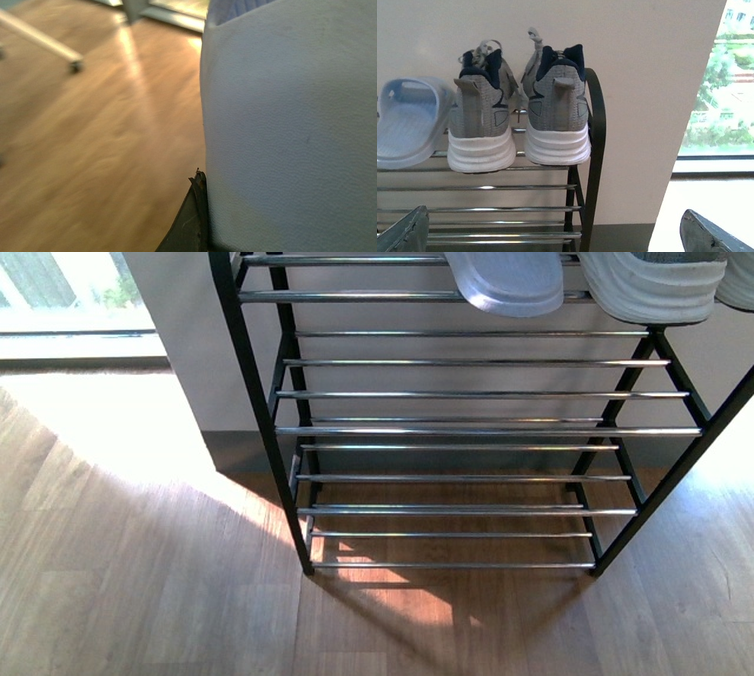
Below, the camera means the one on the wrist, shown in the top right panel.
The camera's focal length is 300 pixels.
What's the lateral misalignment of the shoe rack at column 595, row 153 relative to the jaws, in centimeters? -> 6.5 centimeters right.
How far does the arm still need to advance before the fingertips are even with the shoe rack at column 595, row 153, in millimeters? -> Approximately 222 millimeters.
